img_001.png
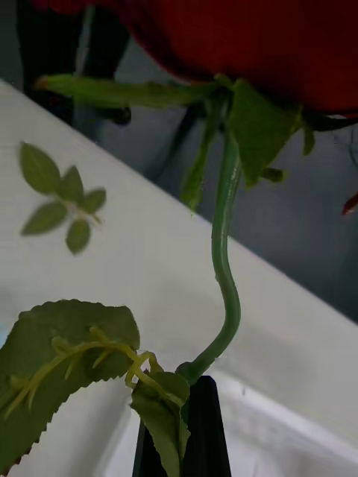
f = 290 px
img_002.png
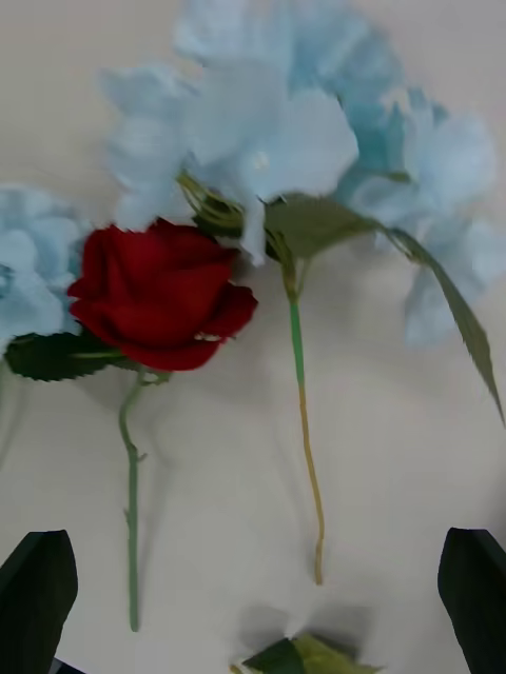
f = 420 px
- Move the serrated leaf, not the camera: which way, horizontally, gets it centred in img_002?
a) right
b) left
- a) right
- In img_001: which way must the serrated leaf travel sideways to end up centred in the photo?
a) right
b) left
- a) right
